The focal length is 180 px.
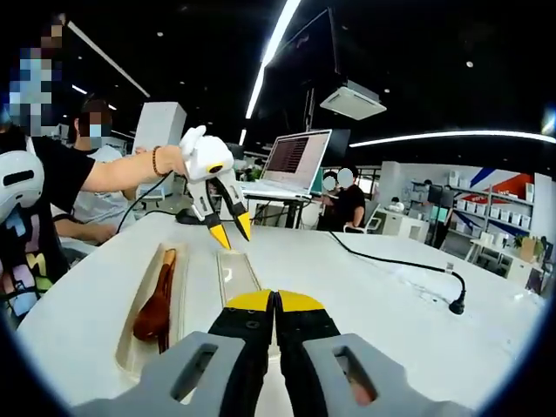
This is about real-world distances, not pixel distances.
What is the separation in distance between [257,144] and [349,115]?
339.6cm

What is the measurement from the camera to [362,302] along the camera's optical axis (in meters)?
0.229

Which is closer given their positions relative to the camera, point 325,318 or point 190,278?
point 325,318

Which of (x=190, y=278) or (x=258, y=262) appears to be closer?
(x=190, y=278)

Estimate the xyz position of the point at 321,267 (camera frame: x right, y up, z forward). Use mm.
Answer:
(86, -118, 345)

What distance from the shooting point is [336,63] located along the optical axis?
1.267 ft

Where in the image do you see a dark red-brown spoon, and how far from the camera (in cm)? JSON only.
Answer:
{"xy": [156, 308], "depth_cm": 12.8}

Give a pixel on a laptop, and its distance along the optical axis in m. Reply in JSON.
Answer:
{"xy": [295, 160], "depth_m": 0.674}

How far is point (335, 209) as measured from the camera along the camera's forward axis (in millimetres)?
2038

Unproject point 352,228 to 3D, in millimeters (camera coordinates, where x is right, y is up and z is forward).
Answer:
(822, -221, 1904)

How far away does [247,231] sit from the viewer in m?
0.321

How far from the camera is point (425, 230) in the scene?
9.622 ft

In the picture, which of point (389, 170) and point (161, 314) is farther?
point (389, 170)

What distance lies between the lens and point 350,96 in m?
2.405

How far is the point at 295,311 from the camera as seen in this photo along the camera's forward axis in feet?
0.266

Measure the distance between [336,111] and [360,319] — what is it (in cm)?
371.5

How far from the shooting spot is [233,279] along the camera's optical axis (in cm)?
25.0

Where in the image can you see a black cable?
[391, 260]

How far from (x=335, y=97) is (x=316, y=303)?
10.703 ft

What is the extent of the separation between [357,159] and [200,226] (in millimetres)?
6098
